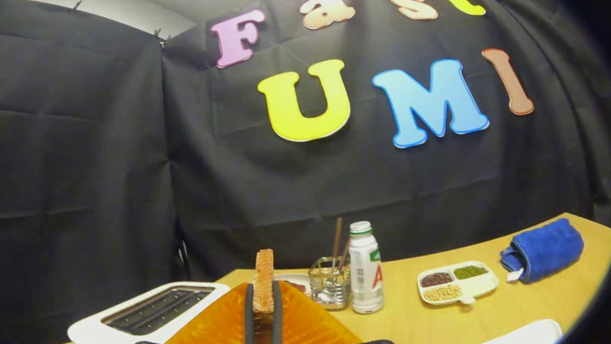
Out of the orange ribbed tray @ (304, 324) and the white bottle @ (365, 268), closest to the camera is the orange ribbed tray.
Between point (302, 335) and the wooden table @ (427, 320), the one that lies farther from the camera is the wooden table @ (427, 320).
Straight-line distance, the wooden table @ (427, 320) to point (302, 335): 0.399 m.
